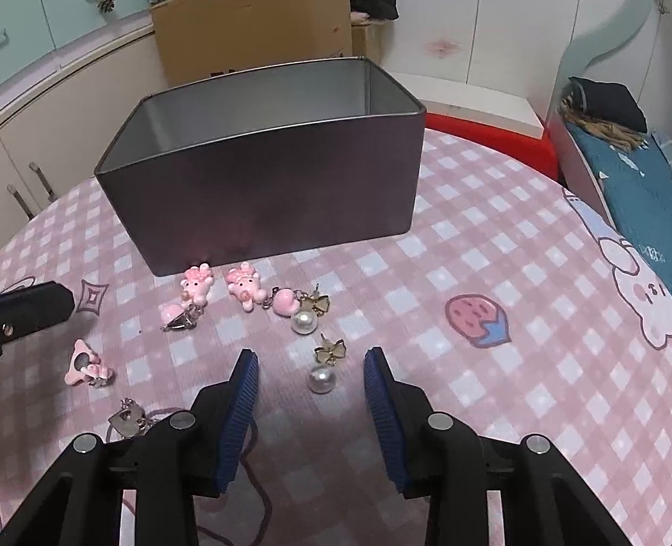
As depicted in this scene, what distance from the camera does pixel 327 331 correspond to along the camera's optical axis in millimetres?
141

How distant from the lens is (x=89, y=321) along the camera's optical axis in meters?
0.144

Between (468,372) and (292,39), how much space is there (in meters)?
0.733

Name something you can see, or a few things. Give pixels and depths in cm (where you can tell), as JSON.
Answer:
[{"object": "grey metal tin", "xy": [269, 192], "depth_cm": 13.8}, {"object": "teal sheet", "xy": [660, 203]}, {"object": "pink clip", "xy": [84, 368], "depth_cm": 12.4}, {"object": "silver charm", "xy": [127, 421], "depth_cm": 11.2}]

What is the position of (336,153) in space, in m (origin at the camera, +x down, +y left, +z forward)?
(-0.048, -0.001, 0.131)

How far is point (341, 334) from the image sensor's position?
140 millimetres

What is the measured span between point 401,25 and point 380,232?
4.365 feet

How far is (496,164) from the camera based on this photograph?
217 millimetres

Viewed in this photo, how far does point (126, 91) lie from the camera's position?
64.5cm

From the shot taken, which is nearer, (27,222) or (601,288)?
(601,288)

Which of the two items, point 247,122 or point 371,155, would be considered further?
point 247,122

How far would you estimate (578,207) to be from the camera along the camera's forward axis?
0.624 feet

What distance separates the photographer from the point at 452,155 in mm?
223

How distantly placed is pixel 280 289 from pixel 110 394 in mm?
94

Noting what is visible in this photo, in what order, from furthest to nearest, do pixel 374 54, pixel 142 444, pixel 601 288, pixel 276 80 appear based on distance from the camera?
pixel 374 54 → pixel 276 80 → pixel 601 288 → pixel 142 444

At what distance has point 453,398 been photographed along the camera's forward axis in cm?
12.0

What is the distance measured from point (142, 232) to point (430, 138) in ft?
0.686

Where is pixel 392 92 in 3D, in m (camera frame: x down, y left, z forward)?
(-0.091, -0.030, 0.152)
